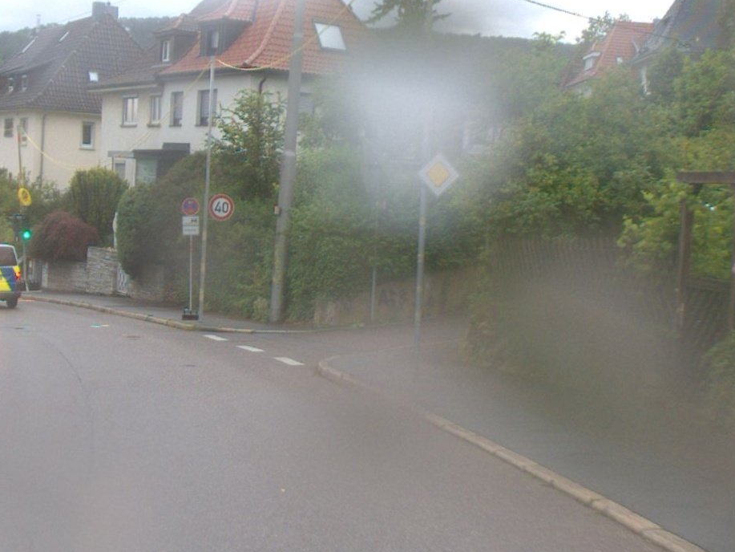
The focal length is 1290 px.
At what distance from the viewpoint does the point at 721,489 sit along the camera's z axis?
9.12m

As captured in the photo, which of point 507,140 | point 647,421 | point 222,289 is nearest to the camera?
point 647,421

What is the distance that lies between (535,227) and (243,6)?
35135 millimetres

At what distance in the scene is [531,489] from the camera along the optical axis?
9407 mm

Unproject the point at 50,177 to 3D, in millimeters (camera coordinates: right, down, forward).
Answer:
(-17119, -5039, 68974)

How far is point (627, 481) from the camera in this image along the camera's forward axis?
367 inches

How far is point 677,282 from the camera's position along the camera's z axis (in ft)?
48.6

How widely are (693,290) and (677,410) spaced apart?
135 cm

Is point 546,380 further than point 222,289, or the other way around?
point 222,289

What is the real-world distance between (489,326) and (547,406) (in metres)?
6.18

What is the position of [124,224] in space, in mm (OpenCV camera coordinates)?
(-8072, -1650, 42673)

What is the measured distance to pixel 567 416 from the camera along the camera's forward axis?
13371mm

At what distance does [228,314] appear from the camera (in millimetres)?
34502

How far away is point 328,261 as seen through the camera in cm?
2934

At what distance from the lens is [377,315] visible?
2997cm

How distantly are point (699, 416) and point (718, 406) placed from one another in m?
0.55

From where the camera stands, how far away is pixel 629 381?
51.1 ft

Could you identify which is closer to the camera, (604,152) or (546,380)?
(546,380)

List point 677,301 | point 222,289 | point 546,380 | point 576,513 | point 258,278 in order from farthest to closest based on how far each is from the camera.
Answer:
1. point 222,289
2. point 258,278
3. point 546,380
4. point 677,301
5. point 576,513

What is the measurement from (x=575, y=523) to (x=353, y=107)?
118ft

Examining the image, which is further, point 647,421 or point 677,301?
point 677,301

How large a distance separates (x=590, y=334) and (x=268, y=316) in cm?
1657

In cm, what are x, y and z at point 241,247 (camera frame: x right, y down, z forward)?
(-351, -75, 3595)
